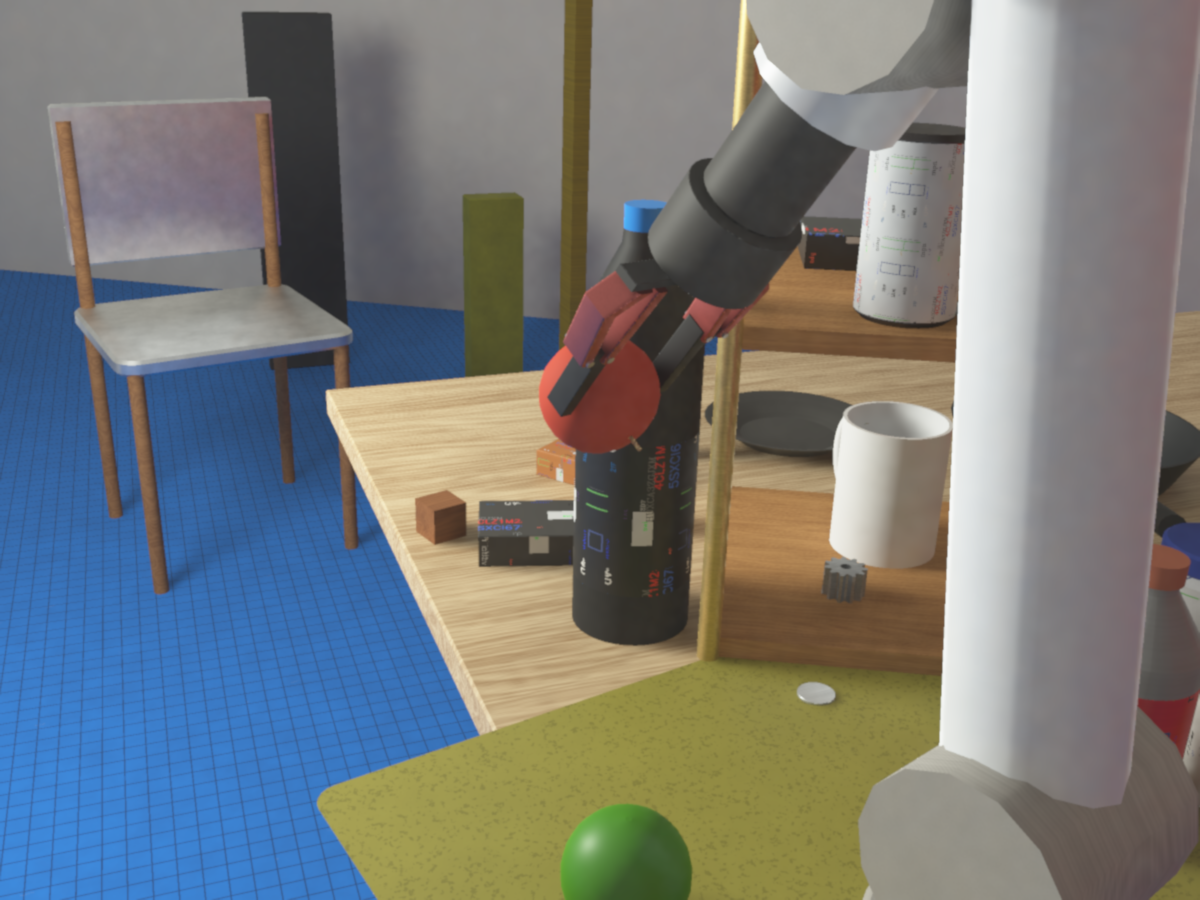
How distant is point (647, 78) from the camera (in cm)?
373.1

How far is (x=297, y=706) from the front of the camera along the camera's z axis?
6.415 ft

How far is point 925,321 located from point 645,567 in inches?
10.00

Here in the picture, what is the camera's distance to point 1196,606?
2.452ft

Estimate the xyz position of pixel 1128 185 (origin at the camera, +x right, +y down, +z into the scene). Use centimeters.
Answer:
(18.7, -9.4, 42.9)

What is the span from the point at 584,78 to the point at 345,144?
186.5 cm

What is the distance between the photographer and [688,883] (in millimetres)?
598

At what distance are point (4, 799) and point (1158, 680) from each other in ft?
5.312

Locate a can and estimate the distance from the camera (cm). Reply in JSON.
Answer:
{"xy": [913, 229], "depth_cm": 75.2}

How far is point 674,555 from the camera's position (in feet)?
2.825

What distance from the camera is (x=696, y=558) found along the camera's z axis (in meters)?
1.008

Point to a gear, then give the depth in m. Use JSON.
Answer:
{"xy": [844, 580], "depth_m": 0.906}

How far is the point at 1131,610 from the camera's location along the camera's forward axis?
0.485 m

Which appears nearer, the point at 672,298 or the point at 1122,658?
the point at 1122,658

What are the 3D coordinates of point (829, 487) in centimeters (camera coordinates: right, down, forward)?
(21.8, 3.6, 115.2)

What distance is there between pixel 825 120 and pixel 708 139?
3331mm

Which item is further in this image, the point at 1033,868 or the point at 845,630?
the point at 845,630

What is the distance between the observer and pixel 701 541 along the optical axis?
3.404 feet

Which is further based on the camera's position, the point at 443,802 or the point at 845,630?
the point at 845,630
